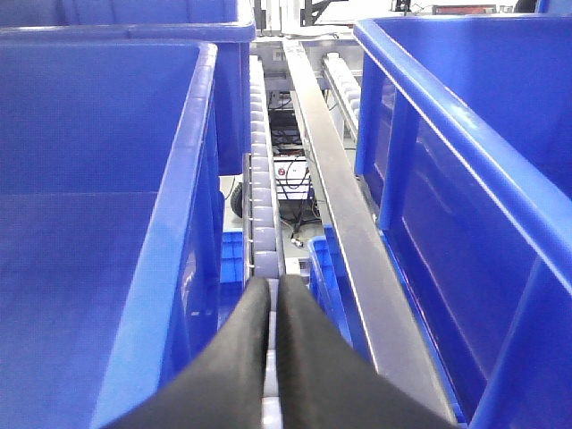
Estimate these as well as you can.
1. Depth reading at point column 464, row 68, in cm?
about 45.0 centimetres
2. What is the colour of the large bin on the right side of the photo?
The large bin on the right is blue.
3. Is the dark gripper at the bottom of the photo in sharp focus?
No, the dark gripper at the bottom appears blurred.
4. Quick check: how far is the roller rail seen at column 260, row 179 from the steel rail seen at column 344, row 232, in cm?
about 21.8 centimetres
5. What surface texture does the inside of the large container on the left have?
Smooth and plain
